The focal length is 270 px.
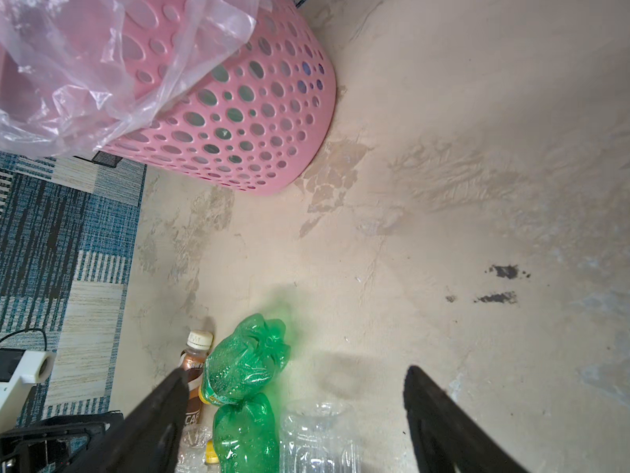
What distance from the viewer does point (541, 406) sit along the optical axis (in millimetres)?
170

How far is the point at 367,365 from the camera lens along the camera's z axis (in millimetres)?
235

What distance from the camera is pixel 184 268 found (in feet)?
1.523

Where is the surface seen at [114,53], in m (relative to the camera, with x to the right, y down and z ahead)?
(-0.108, -0.092, 0.134)

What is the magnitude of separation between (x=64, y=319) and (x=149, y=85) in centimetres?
68.2

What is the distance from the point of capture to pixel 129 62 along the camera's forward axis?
0.146m

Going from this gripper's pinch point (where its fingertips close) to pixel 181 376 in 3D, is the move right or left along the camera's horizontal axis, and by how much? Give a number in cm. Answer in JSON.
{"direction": "left", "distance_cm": 3.7}

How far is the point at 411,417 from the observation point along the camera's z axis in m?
0.092

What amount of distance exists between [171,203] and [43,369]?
1.117ft

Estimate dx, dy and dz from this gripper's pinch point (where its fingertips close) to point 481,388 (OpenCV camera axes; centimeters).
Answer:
(11.9, 4.6, 9.3)

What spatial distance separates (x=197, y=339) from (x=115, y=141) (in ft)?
0.853

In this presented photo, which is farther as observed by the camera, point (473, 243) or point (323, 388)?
point (323, 388)

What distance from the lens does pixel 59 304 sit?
56.9 centimetres

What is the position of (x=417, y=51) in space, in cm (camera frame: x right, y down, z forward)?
(9.8, -16.8, 26.4)

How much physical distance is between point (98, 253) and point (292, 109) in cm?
67.4

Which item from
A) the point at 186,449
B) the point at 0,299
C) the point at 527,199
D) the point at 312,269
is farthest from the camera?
the point at 0,299

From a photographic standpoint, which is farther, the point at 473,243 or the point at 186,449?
the point at 186,449

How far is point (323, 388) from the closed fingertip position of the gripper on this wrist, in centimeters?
18.3

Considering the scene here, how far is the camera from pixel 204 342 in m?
0.359

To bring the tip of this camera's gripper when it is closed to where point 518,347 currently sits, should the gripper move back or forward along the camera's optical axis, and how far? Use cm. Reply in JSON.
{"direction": "forward", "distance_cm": 8.6}

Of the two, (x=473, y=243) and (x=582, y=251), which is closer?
(x=582, y=251)

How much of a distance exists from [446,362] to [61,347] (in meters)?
0.777

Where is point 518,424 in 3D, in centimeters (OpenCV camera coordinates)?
(12.4, 10.8, 17.4)

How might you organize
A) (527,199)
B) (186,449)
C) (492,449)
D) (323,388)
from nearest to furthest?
(492,449), (527,199), (323,388), (186,449)

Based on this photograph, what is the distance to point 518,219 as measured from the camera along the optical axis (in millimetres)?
193

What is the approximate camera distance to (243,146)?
24.9cm

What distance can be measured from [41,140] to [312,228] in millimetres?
227
